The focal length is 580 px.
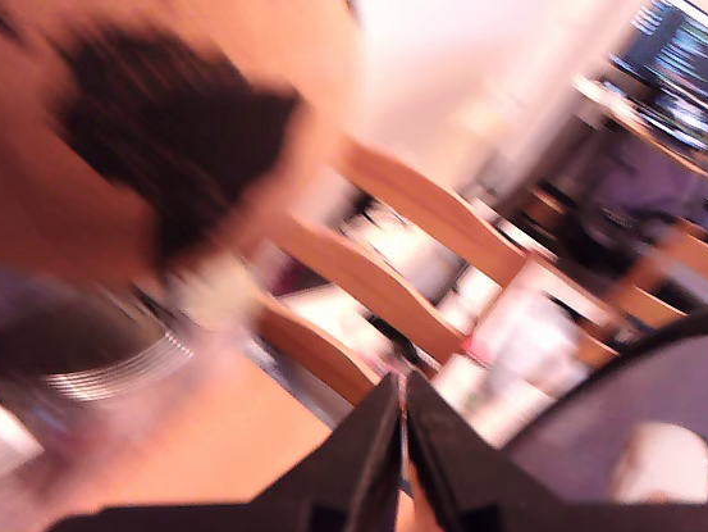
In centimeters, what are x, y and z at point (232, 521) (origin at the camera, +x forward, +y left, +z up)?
(5.8, 1.2, -2.5)

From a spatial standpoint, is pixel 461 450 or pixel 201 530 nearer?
pixel 201 530

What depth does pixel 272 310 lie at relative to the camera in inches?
34.01

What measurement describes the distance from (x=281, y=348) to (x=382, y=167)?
1.058 feet

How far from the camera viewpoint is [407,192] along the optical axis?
2.396ft

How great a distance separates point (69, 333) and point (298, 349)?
494mm

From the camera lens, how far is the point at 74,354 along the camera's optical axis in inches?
15.04

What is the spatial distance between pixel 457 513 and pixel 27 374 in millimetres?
349

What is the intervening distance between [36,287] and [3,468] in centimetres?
13.0

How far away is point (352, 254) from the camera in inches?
31.18

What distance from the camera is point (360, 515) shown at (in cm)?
8.1

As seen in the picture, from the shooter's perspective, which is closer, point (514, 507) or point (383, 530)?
point (514, 507)

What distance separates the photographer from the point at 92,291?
0.432 m

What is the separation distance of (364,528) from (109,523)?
0.039m

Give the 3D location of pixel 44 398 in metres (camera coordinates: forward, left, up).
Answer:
(0.352, 0.182, -0.077)

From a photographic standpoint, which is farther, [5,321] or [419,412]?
[5,321]

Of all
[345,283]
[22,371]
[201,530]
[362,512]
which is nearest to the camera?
[201,530]

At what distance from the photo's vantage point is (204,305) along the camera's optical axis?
0.469 meters

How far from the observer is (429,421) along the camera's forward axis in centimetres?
10.5

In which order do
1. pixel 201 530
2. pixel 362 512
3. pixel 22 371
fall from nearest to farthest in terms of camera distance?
pixel 201 530 < pixel 362 512 < pixel 22 371

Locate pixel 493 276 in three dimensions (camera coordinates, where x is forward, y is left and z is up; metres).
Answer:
(0.716, -0.174, -0.013)

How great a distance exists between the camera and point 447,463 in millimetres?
89

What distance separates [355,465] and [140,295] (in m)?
0.389
